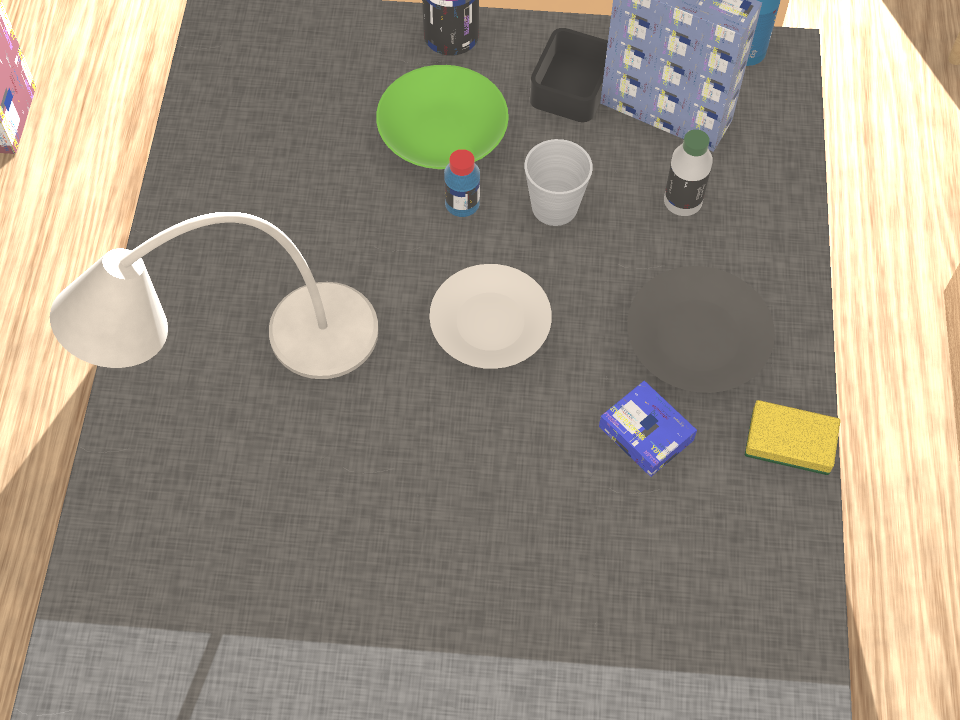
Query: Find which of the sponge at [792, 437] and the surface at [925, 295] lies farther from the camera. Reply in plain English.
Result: The farther one is the surface at [925, 295].
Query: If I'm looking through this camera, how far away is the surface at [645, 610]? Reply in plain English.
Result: I'd say 1.51m.
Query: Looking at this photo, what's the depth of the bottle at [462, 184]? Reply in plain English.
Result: 1.70m from the camera.
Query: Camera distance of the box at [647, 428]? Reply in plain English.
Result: Close to 1.58m.
